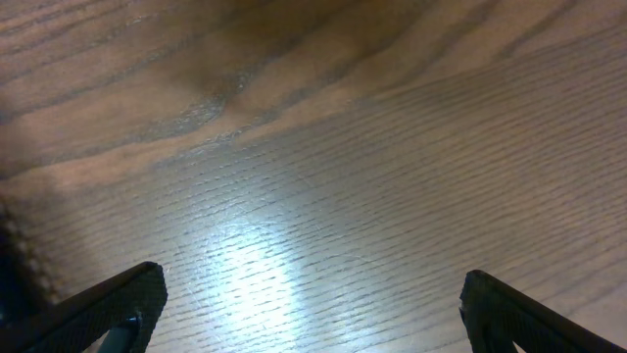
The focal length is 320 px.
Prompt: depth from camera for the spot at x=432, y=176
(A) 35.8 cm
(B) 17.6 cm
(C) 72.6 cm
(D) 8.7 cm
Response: (B) 17.6 cm

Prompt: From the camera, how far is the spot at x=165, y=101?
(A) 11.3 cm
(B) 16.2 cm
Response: (B) 16.2 cm

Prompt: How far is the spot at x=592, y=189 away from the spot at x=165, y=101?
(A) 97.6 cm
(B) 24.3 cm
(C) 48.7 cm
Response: (B) 24.3 cm

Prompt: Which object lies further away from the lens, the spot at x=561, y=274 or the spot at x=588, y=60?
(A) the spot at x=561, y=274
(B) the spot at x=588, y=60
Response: (A) the spot at x=561, y=274

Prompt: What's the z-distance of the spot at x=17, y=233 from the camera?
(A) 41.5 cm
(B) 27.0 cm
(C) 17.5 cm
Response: (C) 17.5 cm

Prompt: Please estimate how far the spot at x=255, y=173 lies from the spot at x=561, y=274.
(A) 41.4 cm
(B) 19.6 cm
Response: (B) 19.6 cm

